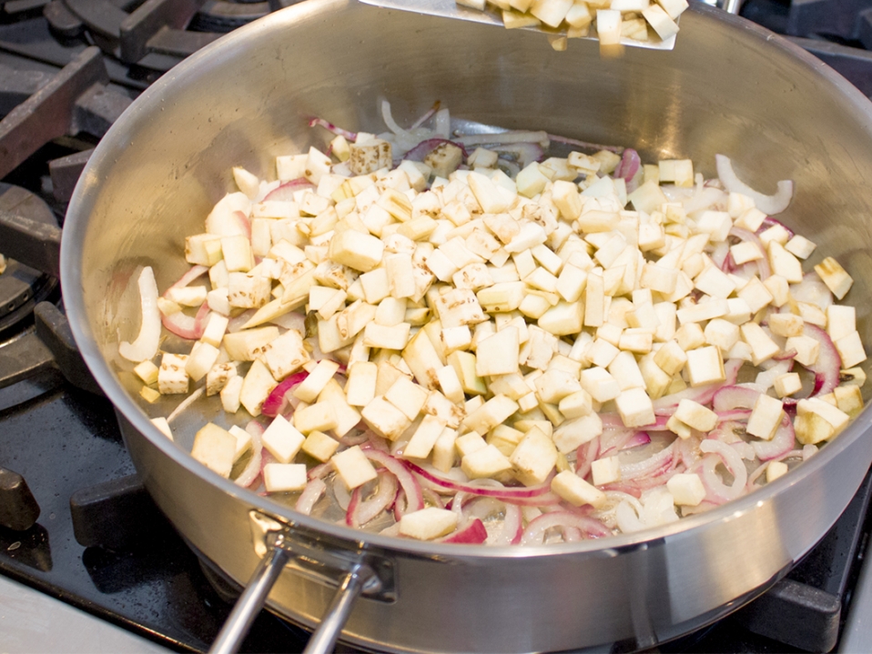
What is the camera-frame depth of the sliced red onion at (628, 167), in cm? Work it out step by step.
Opposite edges: (628, 148), (628, 192)
Real span parallel to the image plane ≈ 2.3 cm
Span in the image = 192 - 148 = 44 px
Focal length ≈ 1710 px
Depth = focal length × real span / span in the image = 1710 × 2.3 / 44 = 89.4 cm
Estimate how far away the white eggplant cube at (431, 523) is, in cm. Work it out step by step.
Opposite edges: (398, 530), (458, 517)
Real span parallel to the image plane ≈ 2.4 cm
Span in the image = √((458 - 398)² + (530 - 517)²) = 61 px
Depth = focal length × real span / span in the image = 1710 × 2.4 / 61 = 67.3 cm
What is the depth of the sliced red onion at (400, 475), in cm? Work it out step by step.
Opposite edges: (371, 448), (416, 510)
Real span parallel to the image plane ≈ 3.3 cm
Span in the image = √((416 - 371)² + (510 - 448)²) = 77 px
Depth = focal length × real span / span in the image = 1710 × 3.3 / 77 = 73.3 cm
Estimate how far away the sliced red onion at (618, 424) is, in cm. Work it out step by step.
Opposite edges: (601, 420), (665, 426)
Real span parallel to the image plane ≈ 2.9 cm
Span in the image = √((665 - 601)² + (426 - 420)²) = 64 px
Depth = focal length × real span / span in the image = 1710 × 2.9 / 64 = 77.5 cm
